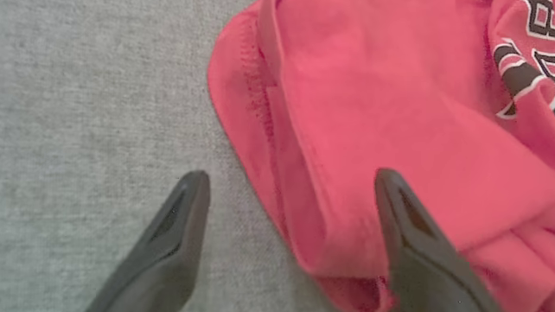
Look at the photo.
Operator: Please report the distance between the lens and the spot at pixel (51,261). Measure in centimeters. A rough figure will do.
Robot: roughly 10 cm
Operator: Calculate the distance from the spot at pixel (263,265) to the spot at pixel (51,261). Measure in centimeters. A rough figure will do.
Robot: roughly 5 cm
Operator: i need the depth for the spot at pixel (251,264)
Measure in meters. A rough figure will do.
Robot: roughly 0.12 m
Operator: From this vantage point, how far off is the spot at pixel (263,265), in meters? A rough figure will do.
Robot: roughly 0.12 m
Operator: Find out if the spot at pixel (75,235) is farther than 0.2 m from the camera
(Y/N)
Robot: N
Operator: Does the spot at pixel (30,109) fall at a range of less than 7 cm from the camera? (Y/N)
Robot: N
